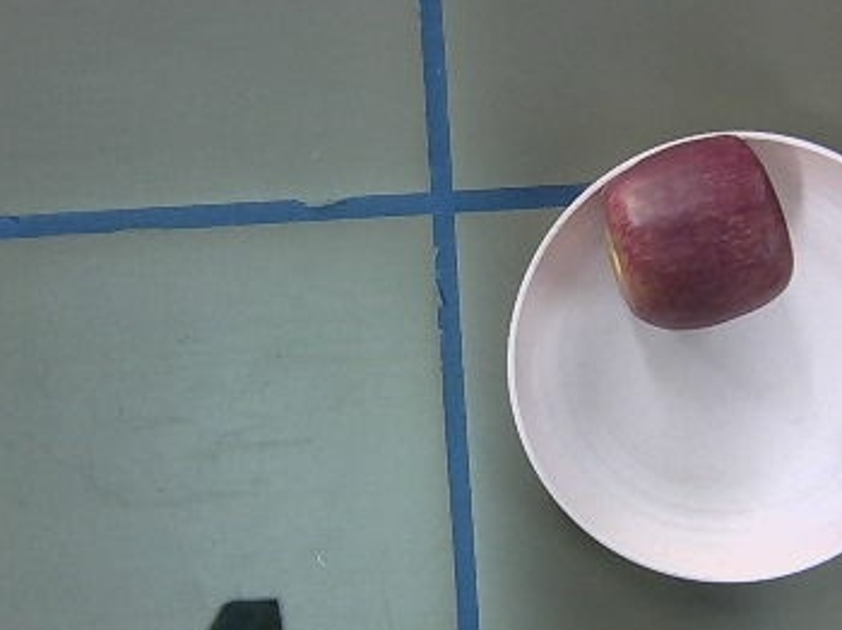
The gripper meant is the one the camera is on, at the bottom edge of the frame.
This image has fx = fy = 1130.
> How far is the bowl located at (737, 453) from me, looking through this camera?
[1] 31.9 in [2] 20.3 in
[2]
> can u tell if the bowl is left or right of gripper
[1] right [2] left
[1]
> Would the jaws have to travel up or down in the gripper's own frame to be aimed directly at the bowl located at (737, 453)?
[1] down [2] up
[1]
